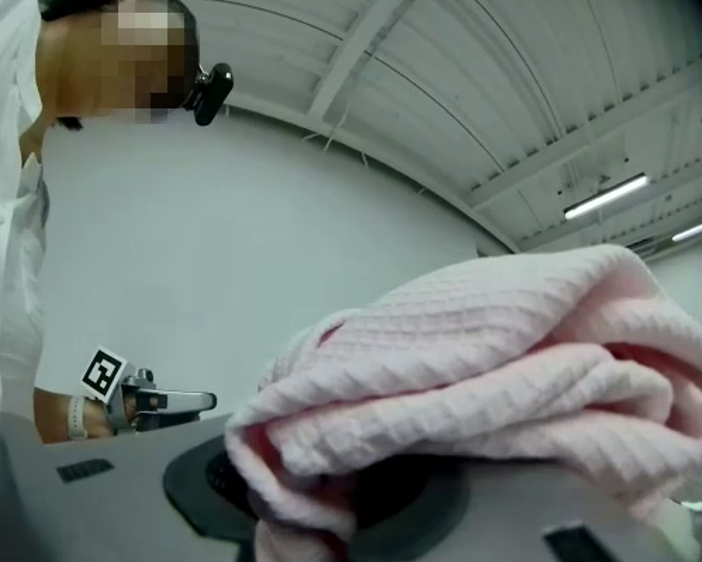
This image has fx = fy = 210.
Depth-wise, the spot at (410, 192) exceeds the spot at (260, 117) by 2.2 ft.
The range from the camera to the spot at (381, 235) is 5.0 ft.
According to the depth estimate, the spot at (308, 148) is 4.7 ft from the camera.
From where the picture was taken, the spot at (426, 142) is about 5.6 ft away.
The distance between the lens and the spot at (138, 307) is 2.0 ft.
